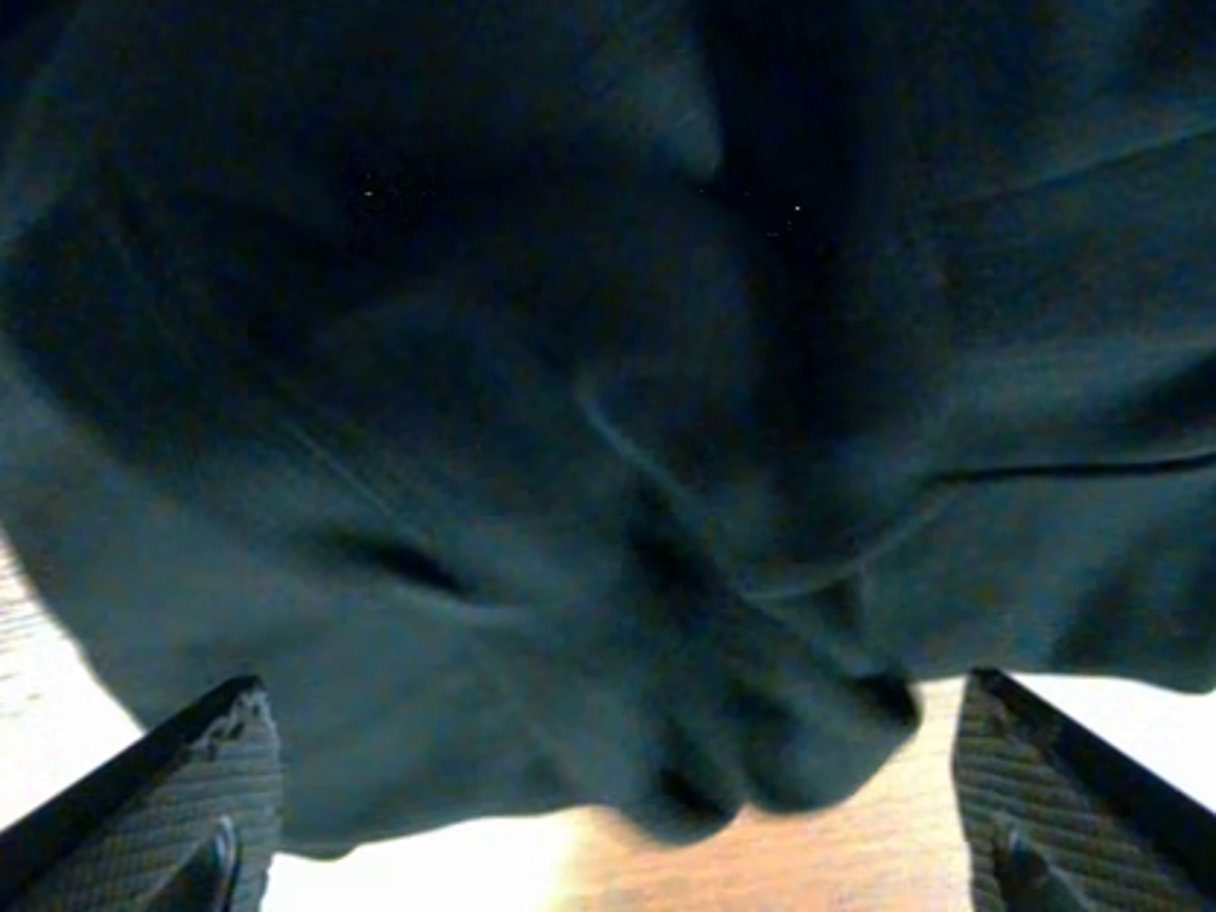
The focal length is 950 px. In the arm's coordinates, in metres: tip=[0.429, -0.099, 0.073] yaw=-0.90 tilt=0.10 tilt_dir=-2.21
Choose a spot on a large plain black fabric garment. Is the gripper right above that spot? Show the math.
Large plain black fabric garment: pixel (637, 304)
Spot straight below the gripper: (608, 391)
Error right in the picture ≈ 0.004 m
Error up in the picture ≈ 0.013 m
Picture right, in the arm's axes = (cos(yaw), sin(yaw)) = (cos(-0.90), sin(-0.90)) = (0.622, -0.783)
Picture up, in the arm's axes = (-sin(yaw), cos(yaw)) = (0.783, 0.622)
Move = error right × picture right + error up × picture up = 0.004 × (0.622, -0.783) + 0.013 × (0.783, 0.622) = (0.013, 0.005) m
New position = tip + move = (0.429, -0.099) + (0.013, 0.005) = (0.442, -0.094) m
Distance to move = √(0.013² + 0.005²) = 0.014 m
Lined up (within 0.02 m)? 0.014 < 0.02, so yes
